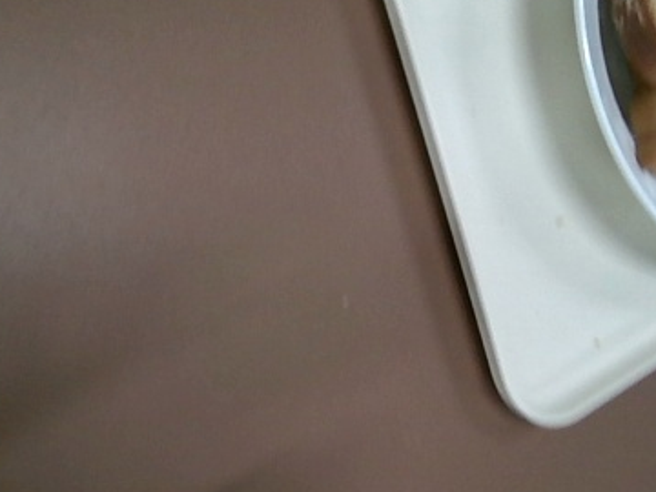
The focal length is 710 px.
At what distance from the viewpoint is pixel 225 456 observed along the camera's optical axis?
0.776ft

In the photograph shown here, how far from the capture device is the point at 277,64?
0.834 ft

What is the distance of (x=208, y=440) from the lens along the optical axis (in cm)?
23.4

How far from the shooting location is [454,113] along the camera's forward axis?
0.294 m

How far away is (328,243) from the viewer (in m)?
0.262

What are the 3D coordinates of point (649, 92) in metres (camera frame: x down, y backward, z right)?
(-0.064, -0.311, 0.134)

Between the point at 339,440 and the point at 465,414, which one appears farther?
the point at 465,414

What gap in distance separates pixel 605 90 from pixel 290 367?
0.563 ft

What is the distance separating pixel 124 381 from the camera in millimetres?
220

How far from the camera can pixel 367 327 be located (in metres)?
0.269

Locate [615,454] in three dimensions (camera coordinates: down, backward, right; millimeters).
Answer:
(99, -338, 135)

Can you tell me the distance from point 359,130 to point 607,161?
138 mm

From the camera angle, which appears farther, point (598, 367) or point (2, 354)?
point (598, 367)

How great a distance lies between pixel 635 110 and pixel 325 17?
0.143 m

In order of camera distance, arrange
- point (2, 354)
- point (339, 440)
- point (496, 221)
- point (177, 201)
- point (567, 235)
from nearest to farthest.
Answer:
point (2, 354) < point (177, 201) < point (339, 440) < point (496, 221) < point (567, 235)

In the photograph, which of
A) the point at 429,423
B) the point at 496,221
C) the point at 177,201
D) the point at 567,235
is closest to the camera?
the point at 177,201

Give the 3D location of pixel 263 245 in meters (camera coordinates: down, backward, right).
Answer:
(0.000, -0.248, -0.023)

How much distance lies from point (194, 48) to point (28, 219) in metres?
0.080

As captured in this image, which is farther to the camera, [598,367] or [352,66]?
[598,367]

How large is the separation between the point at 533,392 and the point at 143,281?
0.178 m

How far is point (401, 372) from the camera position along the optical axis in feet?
0.907

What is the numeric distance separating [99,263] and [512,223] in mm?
176

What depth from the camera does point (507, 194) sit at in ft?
1.010
